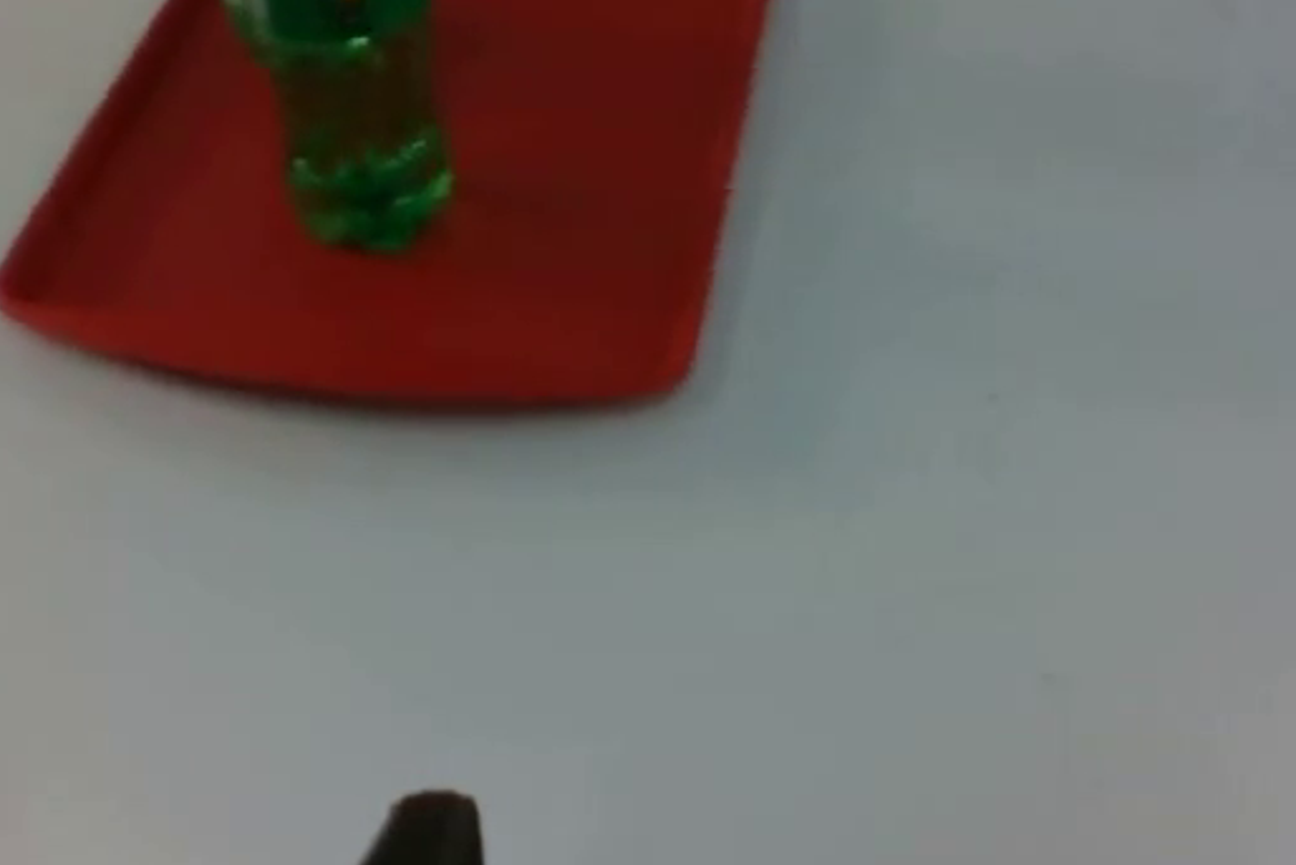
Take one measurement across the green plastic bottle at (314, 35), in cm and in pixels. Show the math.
True size: about 6.2 cm
Edges: (249, 42), (430, 25)
Size in the image = sqrt((430 - 249)^2 + (42 - 25)^2) = 182 px
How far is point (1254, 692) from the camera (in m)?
0.445
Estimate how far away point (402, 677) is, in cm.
46.1
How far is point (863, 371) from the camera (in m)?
0.533
